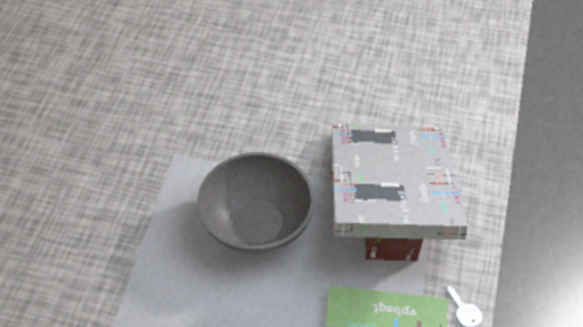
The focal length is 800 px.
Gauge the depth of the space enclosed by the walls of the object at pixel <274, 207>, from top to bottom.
about 5 centimeters
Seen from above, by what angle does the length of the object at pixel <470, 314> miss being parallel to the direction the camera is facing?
about 27 deg
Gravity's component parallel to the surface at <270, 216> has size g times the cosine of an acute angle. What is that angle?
about 89 deg
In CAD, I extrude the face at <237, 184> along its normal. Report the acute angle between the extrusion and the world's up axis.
about 48 deg
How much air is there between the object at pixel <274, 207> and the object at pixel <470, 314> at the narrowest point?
about 16 centimeters
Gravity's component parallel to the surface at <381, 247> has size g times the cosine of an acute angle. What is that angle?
about 0 deg
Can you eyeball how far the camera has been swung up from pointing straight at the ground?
about 37 deg
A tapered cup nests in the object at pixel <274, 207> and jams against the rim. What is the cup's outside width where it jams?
about 12 centimeters
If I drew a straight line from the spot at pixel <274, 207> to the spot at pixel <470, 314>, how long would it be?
about 25 centimeters
